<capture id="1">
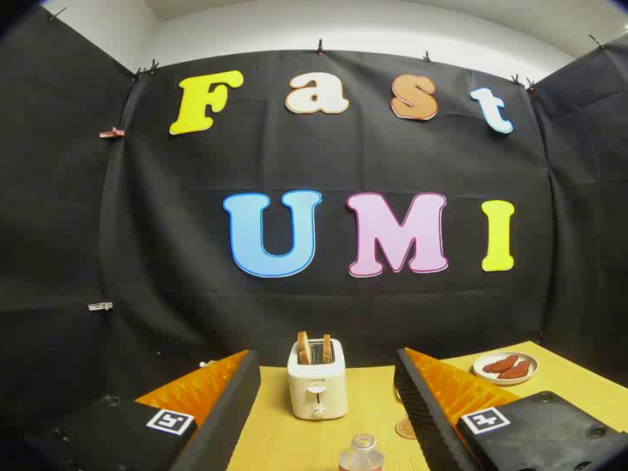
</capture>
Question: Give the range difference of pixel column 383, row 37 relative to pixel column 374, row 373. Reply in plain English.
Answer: Seen from the camera, pixel column 383, row 37 lies further off than pixel column 374, row 373 by about 30.5cm.

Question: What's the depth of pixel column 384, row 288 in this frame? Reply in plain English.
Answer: The camera is separated from pixel column 384, row 288 by 87.3cm.

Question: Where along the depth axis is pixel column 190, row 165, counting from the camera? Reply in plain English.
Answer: In this image, the depth of pixel column 190, row 165 is roughly 86.5cm.

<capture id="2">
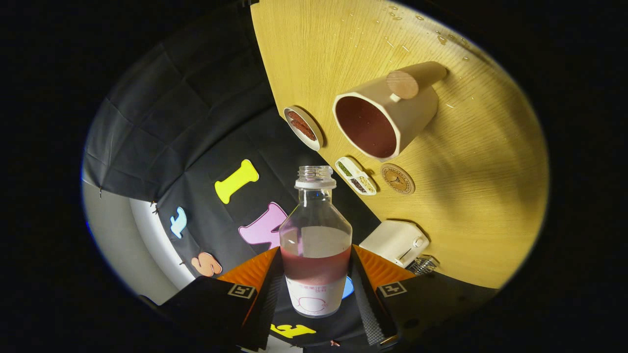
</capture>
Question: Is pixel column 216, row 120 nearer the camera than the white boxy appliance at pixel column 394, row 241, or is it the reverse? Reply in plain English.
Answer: Looking at pixel column 216, row 120 and the white boxy appliance at pixel column 394, row 241, the camera sits closer to the white boxy appliance at pixel column 394, row 241.

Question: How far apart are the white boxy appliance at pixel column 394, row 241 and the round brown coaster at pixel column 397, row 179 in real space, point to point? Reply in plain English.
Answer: The Euclidean distance from the white boxy appliance at pixel column 394, row 241 to the round brown coaster at pixel column 397, row 179 measures 20.5cm.

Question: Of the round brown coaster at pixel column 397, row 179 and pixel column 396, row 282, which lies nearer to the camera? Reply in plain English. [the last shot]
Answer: Of the round brown coaster at pixel column 397, row 179 and pixel column 396, row 282, the one in front from the camera's view is pixel column 396, row 282.

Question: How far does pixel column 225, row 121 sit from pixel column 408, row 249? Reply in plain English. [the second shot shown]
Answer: Measured in 3D, the distance from pixel column 408, row 249 to pixel column 225, row 121 is 117.2cm.

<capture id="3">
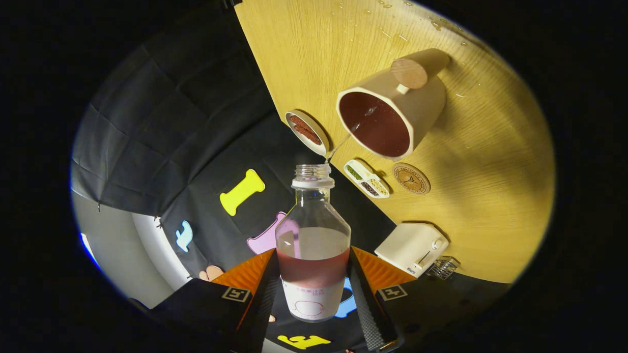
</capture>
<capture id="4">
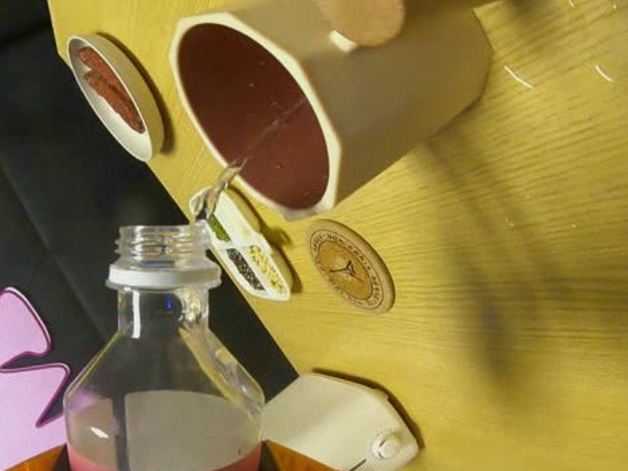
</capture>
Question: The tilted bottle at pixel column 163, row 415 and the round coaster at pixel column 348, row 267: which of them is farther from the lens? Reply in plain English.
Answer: Seen from the camera, of the tilted bottle at pixel column 163, row 415 and the round coaster at pixel column 348, row 267 the further one is the round coaster.

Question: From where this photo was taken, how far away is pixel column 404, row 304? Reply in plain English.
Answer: From the viewpoint of this photo, pixel column 404, row 304 is 35.2cm away.

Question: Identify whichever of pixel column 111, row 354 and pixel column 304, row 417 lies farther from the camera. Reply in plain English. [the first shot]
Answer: Comparing pixel column 111, row 354 with pixel column 304, row 417, the object at greater depth is pixel column 111, row 354.

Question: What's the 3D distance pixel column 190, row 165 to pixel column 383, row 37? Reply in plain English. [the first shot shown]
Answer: Taking depth into account, pixel column 190, row 165 and pixel column 383, row 37 are 110.9cm apart.

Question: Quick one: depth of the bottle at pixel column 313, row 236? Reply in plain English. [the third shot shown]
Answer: Measured from the camera, the bottle at pixel column 313, row 236 is 10.8cm away.

